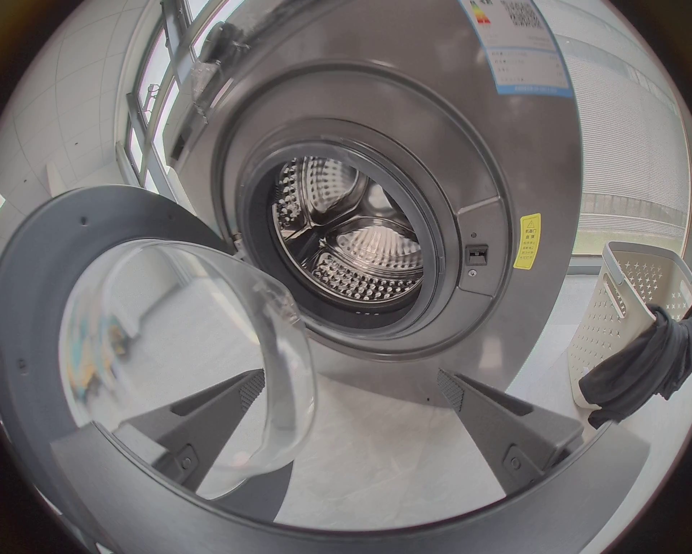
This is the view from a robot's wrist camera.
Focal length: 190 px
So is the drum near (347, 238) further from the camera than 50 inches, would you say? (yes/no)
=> No.
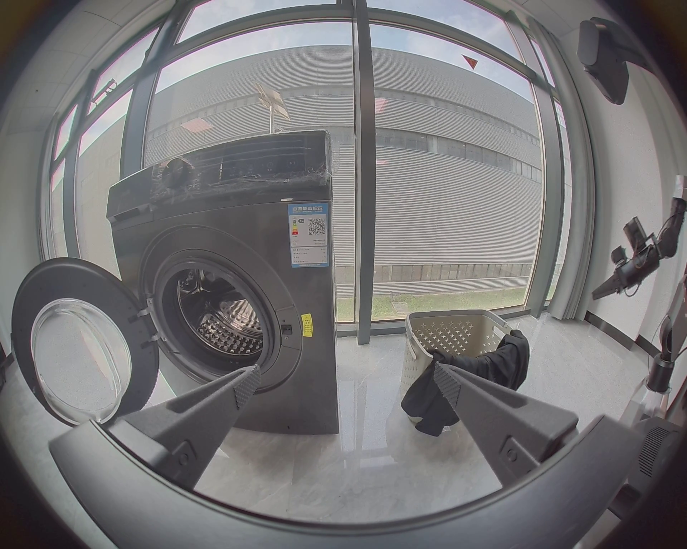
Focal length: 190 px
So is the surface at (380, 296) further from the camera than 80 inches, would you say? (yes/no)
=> No.
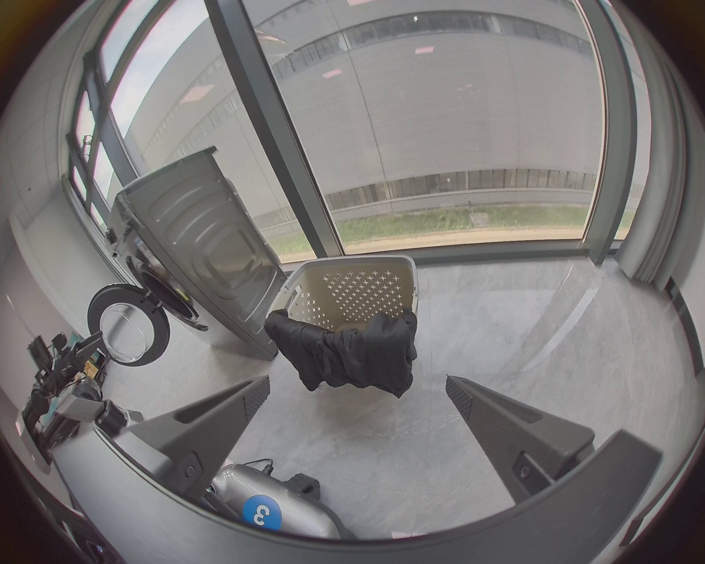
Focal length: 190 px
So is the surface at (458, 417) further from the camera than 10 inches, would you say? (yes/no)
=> Yes.
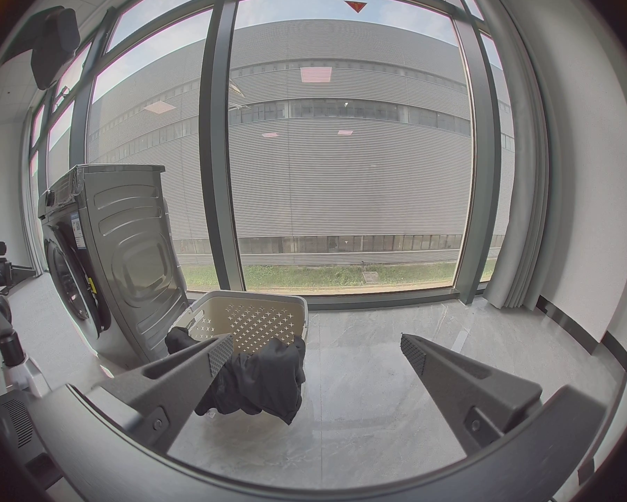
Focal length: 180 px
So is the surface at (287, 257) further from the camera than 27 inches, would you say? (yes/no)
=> Yes.
